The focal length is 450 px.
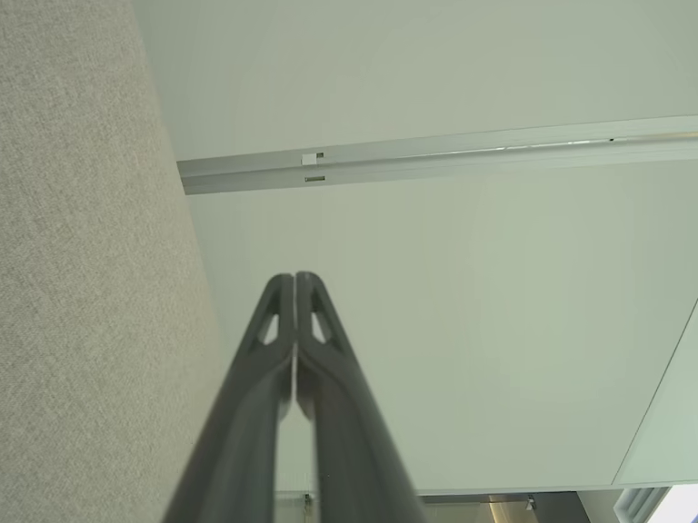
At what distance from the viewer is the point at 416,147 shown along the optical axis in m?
0.752

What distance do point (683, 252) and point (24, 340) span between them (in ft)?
3.410

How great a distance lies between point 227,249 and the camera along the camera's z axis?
843 millimetres

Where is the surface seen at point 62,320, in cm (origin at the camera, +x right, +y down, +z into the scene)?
(-14.8, 3.1, 20.9)

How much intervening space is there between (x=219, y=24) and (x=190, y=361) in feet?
1.653

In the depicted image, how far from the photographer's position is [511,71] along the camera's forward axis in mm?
695

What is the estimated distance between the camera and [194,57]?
0.645 m

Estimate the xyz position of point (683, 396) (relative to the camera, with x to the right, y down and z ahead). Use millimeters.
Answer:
(774, 315, 1125)

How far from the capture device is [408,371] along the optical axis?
103.7 centimetres

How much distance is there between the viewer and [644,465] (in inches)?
49.92

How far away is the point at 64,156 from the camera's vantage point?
0.218 meters

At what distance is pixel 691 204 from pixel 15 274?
0.994 meters

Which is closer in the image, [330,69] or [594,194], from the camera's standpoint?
[330,69]

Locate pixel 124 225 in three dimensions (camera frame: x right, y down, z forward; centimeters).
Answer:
(-15.1, -2.5, 28.1)

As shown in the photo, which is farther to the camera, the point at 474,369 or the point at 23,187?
the point at 474,369

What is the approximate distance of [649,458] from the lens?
1.251m

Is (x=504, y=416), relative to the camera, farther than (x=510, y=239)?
Yes

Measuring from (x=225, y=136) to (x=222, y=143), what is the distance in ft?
0.048

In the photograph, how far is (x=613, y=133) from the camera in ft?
2.476

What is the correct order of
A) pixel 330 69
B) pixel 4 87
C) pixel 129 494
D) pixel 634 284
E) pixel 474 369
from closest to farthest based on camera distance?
pixel 4 87 → pixel 129 494 → pixel 330 69 → pixel 634 284 → pixel 474 369

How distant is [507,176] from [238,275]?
1.719ft

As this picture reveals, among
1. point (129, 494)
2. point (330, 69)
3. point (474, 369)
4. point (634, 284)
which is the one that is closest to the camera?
point (129, 494)

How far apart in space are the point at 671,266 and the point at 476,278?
1.162 feet
